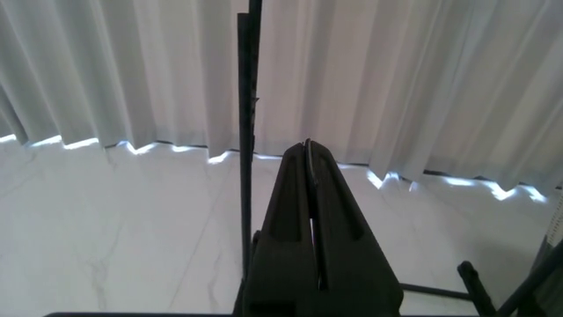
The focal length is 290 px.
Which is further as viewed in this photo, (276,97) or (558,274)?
(276,97)

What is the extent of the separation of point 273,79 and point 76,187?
0.93 meters

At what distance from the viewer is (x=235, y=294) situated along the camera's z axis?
0.83 meters

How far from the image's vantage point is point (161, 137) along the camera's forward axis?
145.7 centimetres

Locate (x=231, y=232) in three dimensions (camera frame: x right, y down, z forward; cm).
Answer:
(-17.6, 26.1, 103.6)

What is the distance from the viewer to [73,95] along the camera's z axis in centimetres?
129.0

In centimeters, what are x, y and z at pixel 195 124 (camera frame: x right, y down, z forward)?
(-41.1, -17.4, 138.2)

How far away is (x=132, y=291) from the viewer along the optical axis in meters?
0.81

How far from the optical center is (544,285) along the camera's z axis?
0.68 meters

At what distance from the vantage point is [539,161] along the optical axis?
1.30 meters

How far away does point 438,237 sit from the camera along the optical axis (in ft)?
3.58

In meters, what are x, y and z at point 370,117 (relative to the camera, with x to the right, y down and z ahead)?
(0.413, -0.195, 1.294)

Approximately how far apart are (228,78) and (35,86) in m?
0.87

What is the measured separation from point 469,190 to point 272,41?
114.8 cm

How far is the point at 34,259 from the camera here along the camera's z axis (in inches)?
34.34

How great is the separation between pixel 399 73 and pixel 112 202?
4.101 ft

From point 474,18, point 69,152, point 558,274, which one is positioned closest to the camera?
point 558,274

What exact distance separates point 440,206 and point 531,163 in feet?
1.64

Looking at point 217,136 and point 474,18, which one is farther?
point 217,136

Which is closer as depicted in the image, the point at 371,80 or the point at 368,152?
the point at 371,80

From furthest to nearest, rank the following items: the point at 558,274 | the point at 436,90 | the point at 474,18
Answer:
the point at 436,90 > the point at 474,18 > the point at 558,274

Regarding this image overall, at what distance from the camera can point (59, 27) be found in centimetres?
111.6

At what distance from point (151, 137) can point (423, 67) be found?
128.5cm
